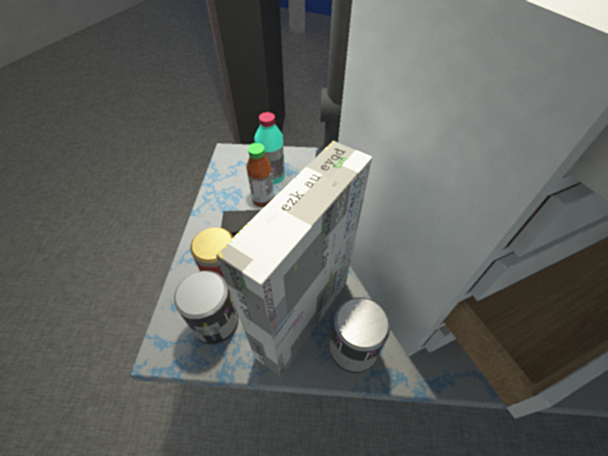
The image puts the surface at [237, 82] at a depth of 151.8 centimetres.
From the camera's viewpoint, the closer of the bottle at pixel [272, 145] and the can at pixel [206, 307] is the can.
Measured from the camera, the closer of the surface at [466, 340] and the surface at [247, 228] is the surface at [247, 228].
